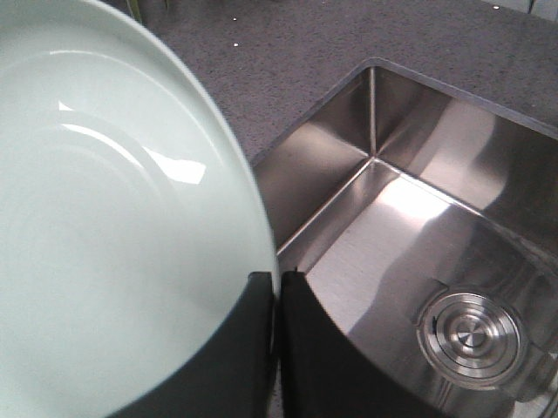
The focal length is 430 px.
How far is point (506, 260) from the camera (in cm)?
58.1
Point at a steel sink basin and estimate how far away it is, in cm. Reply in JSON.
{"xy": [411, 196], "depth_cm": 67.0}
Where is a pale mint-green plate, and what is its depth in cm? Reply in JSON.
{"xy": [134, 230], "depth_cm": 16.1}
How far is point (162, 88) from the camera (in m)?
0.16
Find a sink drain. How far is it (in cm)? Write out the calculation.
Position in the image: (469, 339)
Edge pixels: (438, 371), (502, 307)
Size in pixels = √((502 - 438)² + (371 - 307)²) = 91 px
Real size ≈ 11.6 cm
Distance from the camera = focal length × real size / size in pixels = 430 × 11.6 / 91 = 54.8 cm
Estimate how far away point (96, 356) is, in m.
0.16
